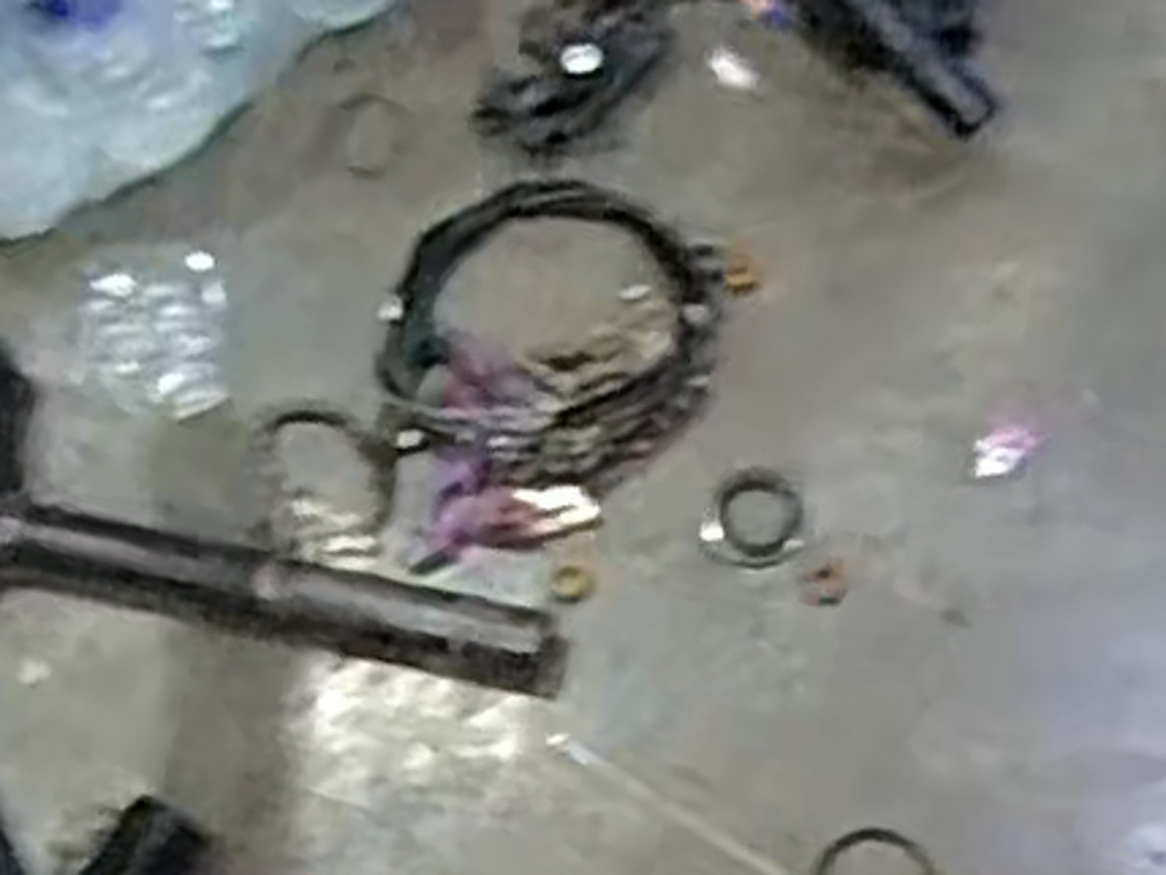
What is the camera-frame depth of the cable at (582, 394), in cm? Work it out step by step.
Edge pixels: (383, 334), (720, 334)
Physical size parallel to the image plane: about 14.2 cm
Size in the image = 720 - 383 = 337 px
Focal length: about 1730 px
Depth = focal length * physical size / size in the image = 1730 * 14.2 / 337 = 72.9 cm
